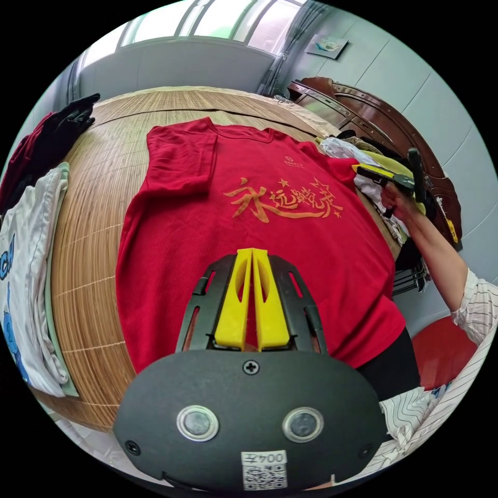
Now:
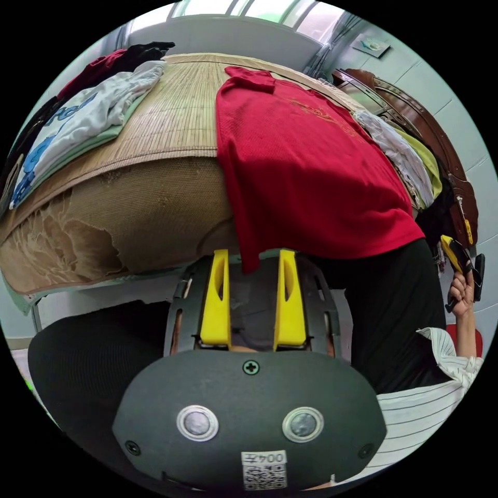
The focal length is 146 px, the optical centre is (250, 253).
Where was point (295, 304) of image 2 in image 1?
moved
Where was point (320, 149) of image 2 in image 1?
hidden
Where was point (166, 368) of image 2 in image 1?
on the gripper
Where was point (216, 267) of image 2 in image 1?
moved
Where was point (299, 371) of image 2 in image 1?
on the gripper
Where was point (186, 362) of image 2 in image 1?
on the gripper
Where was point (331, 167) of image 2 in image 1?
hidden
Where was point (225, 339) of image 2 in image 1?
on the gripper
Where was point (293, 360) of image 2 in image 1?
on the gripper
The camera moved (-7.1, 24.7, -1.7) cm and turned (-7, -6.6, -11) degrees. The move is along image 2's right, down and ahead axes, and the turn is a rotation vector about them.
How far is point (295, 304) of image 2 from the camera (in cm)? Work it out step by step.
Same point in image 1: it moved, so can't triangulate
Depth ≈ 7.6 cm
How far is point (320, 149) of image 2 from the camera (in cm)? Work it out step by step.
Same point in image 1: hidden, so can't triangulate
Depth ≈ 16.9 cm
